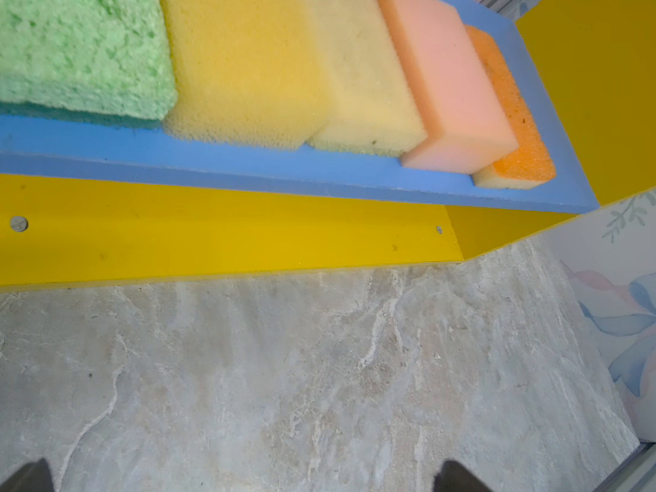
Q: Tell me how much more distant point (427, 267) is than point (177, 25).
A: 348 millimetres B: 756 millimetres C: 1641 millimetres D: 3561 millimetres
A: A: 348 millimetres
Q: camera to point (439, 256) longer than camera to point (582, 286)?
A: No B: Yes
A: A: No
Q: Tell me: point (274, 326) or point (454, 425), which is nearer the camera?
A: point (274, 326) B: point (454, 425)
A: A: point (274, 326)
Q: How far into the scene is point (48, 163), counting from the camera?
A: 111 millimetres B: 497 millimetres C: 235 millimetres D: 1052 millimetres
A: A: 111 millimetres
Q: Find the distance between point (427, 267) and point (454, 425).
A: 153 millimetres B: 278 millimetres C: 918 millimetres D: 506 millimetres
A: A: 153 millimetres
